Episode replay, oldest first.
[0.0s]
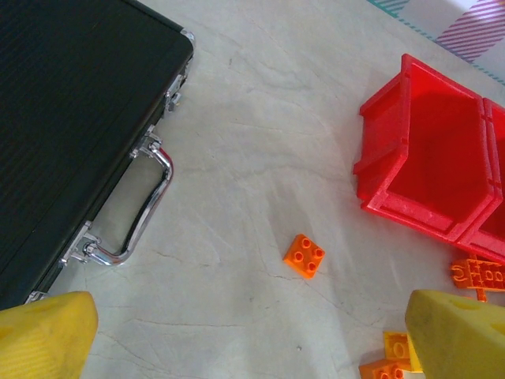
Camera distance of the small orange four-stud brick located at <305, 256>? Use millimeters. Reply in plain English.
Around 295 millimeters.
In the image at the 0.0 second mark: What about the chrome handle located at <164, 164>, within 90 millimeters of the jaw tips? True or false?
false
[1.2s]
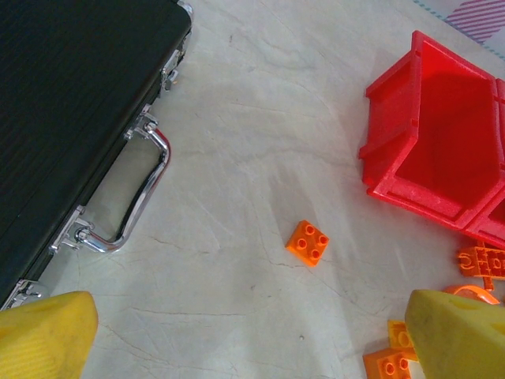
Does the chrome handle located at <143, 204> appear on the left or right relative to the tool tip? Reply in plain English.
I'd say left.
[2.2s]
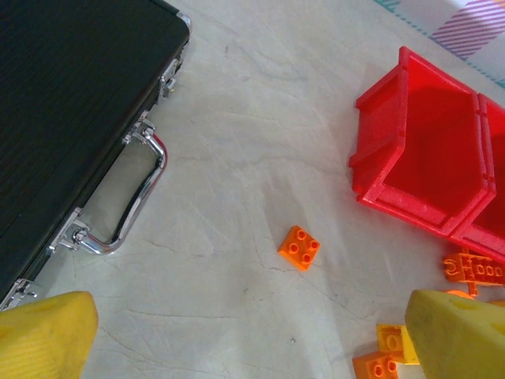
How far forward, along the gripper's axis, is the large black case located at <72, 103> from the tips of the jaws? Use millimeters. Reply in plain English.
142 millimeters or so.
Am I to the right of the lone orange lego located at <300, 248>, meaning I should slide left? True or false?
false
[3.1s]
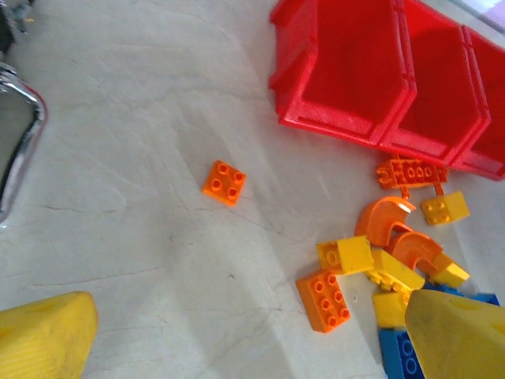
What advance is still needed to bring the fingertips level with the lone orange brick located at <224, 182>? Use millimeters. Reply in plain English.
Approximately 179 millimeters.
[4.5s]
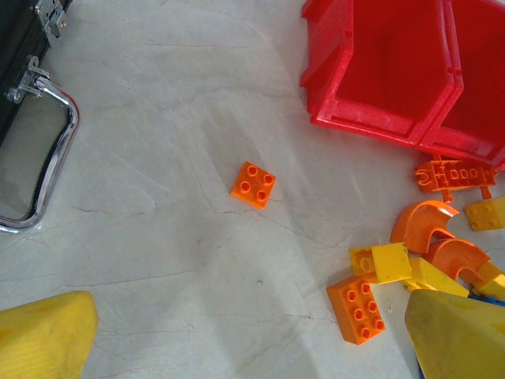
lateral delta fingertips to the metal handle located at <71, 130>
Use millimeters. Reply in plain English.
Should be 130 millimeters left.
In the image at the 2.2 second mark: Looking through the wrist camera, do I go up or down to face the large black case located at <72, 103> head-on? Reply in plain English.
Should be up.
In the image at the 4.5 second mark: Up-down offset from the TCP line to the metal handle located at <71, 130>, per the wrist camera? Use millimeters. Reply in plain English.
You need 13 millimeters up.
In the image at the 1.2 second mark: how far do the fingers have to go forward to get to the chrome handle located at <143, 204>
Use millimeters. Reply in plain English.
The chrome handle located at <143, 204>: 149 millimeters.
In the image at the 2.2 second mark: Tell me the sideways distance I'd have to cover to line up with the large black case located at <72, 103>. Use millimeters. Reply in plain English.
For the large black case located at <72, 103>: 117 millimeters left.
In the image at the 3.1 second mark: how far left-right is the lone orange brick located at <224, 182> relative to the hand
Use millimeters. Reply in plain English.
Best guess: 21 millimeters left.
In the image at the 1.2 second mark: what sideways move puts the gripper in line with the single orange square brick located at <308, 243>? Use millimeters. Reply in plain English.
My estimate is 55 millimeters right.
